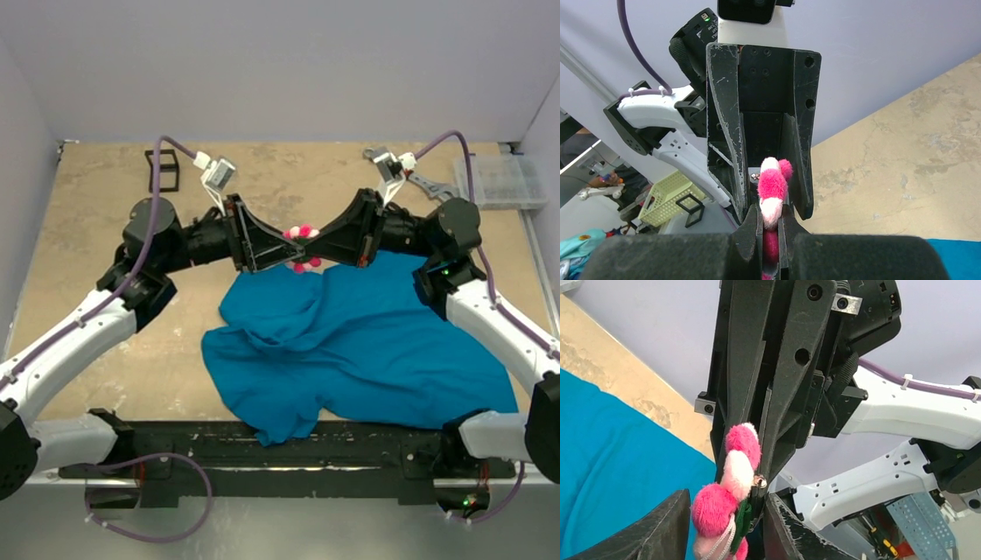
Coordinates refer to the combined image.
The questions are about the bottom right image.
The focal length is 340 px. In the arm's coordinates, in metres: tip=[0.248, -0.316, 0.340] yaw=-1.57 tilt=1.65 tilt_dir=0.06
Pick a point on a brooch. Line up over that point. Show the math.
Brooch: pixel (727, 487)
Where the gripper would land: (726, 497)
Offset right in the image: about -0.012 m
Offset up in the image: about -0.013 m, after correcting for the viewing angle (in raw pixels, the point is above the landing spot)
Image right, in the arm's axes = (cos(yaw), sin(yaw)) = (cos(-1.57), sin(-1.57)) = (0.001, -1.000)
Image up, in the arm's axes = (-sin(yaw), cos(yaw)) = (1.000, 0.001)
Move = offset right * image right + offset up * image up = -0.012 * (0.001, -1.000) + (-0.013) * (1.000, 0.001) = (-0.013, 0.012) m
New position = tip + move = (0.248, -0.316) + (-0.013, 0.012) = (0.235, -0.304) m
Distance to move = sqrt((-0.013)^2 + 0.012^2) = 0.018 m
Lined up already (within 0.02 m)? 0.018 < 0.02, so yes
